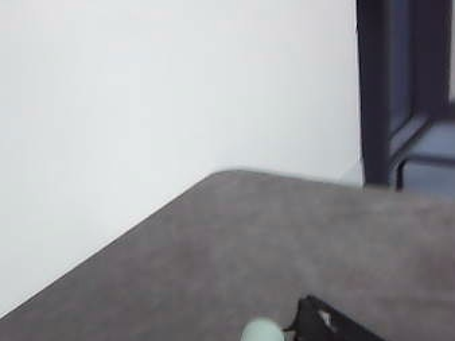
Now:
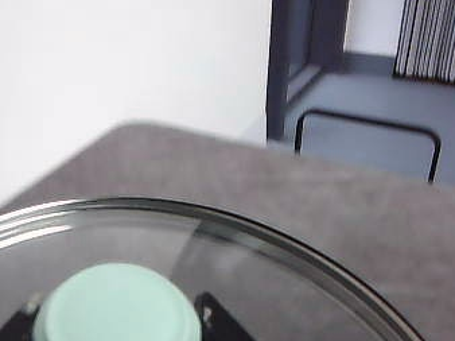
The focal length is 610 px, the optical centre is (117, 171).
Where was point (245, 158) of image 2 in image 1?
[330, 193]
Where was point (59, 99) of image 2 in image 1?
[160, 150]
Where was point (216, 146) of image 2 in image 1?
[302, 185]
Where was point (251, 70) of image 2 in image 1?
[341, 120]
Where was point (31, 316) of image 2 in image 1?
on the gripper
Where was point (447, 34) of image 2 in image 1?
out of view
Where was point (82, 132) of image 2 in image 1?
[181, 179]
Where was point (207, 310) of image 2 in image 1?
on the gripper
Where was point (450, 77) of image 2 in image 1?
out of view
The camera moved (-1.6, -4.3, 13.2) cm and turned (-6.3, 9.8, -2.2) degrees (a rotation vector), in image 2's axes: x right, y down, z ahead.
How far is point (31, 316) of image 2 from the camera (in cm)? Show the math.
Match in image 1: it moves with the camera, so can't triangulate
Estimated depth ≈ 11.1 cm
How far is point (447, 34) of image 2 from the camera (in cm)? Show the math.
Match in image 1: out of view, so can't triangulate
Estimated depth ≈ 316.8 cm
